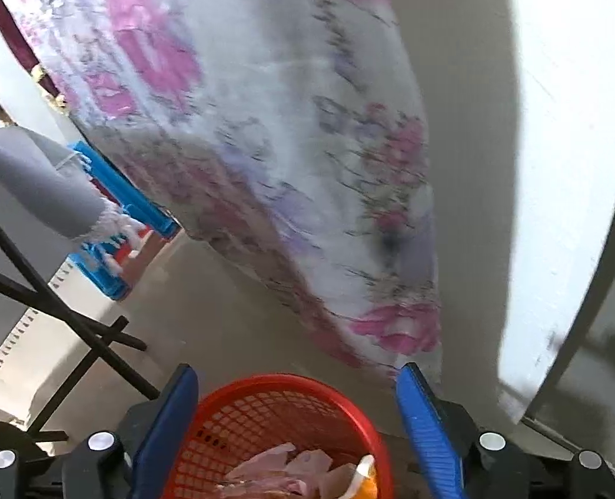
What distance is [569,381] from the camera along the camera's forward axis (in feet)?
0.936

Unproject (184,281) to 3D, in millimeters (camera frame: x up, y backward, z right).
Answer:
(-101, -1122, -397)

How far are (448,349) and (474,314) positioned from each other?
10.6 centimetres

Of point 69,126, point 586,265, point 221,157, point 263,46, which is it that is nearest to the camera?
point 263,46

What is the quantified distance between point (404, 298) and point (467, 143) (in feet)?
0.305

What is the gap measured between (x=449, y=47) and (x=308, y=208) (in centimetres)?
10.1

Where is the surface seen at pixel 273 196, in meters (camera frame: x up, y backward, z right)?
(0.025, -0.169, -0.016)

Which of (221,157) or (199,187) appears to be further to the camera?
(199,187)

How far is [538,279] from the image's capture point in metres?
0.203

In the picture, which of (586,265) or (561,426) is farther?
(561,426)

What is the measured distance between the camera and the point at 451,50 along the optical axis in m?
0.139

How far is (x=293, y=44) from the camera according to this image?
0.101m

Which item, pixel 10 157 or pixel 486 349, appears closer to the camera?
pixel 10 157

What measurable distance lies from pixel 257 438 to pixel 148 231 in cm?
111.1

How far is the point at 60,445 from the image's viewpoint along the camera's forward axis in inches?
33.06

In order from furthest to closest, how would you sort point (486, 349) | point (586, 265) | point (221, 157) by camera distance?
point (486, 349) → point (221, 157) → point (586, 265)

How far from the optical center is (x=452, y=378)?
1.426 feet

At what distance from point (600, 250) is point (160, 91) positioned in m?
0.295

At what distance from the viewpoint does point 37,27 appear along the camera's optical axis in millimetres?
405

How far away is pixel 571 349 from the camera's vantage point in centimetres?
25.8

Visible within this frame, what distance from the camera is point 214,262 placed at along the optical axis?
112.8 cm

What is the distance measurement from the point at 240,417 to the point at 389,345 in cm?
17.1

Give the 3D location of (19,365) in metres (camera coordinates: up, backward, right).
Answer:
(-0.376, -0.905, -0.991)
